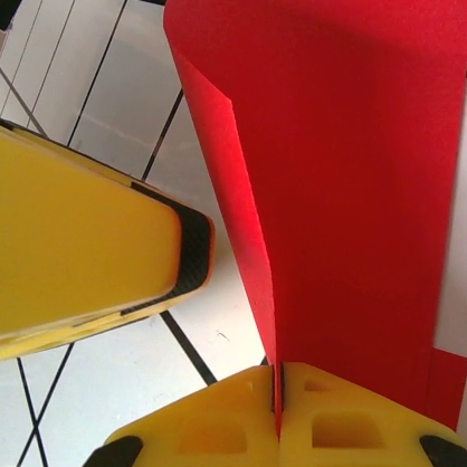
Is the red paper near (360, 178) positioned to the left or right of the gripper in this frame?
right
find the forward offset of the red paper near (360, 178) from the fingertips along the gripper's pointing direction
1.1 inches
